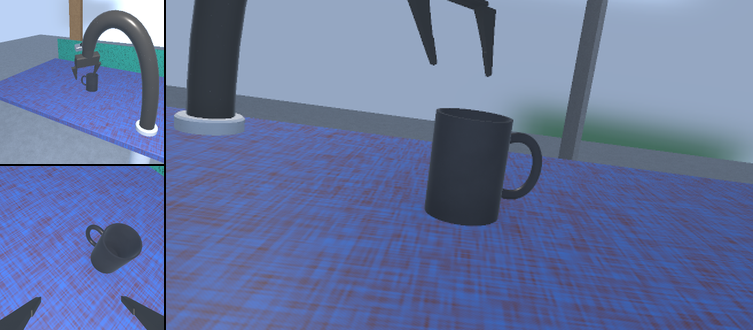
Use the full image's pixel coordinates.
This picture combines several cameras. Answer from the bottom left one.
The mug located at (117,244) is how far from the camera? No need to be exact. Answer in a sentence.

The depth is 31 cm.

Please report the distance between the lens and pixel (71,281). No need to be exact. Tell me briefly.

Roughly 28 cm from the viewpoint.

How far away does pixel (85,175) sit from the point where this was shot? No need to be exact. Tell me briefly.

Roughly 44 cm.

